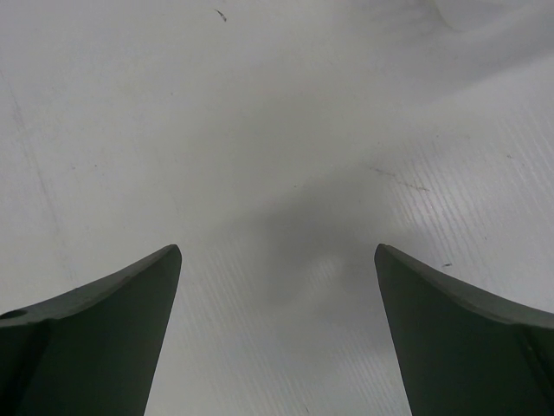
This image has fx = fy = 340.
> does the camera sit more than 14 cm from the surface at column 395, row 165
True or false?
True.
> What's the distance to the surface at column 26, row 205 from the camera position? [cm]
31.8
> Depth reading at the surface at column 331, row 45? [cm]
23.5
